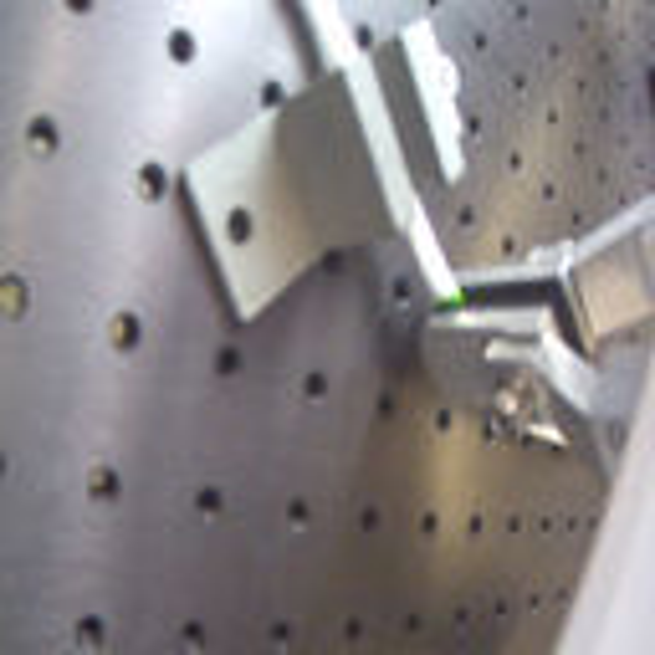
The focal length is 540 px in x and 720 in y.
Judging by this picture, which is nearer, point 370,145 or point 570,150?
point 370,145

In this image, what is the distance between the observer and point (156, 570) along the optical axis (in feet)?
0.364

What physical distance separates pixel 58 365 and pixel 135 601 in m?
0.042

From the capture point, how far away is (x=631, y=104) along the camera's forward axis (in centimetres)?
26.0

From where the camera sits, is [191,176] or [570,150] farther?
[570,150]

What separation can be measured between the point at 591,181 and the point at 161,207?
0.197 m

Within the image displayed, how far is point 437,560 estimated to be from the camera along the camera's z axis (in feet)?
0.547

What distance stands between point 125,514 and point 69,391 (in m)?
0.023

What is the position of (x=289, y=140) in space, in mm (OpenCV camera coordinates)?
(-10, -34, 124)

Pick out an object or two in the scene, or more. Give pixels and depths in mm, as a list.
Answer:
- fixture (294, 166): 127 mm

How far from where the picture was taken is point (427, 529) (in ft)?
0.553

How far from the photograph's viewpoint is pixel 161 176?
0.375 ft

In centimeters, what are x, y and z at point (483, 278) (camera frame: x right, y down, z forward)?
(3.9, -1.0, 13.7)

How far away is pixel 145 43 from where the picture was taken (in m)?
0.106

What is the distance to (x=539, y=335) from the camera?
10.7 cm

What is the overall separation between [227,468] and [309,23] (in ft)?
0.285

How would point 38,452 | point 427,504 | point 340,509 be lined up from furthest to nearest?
point 427,504 > point 340,509 > point 38,452

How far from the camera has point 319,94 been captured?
0.111 meters
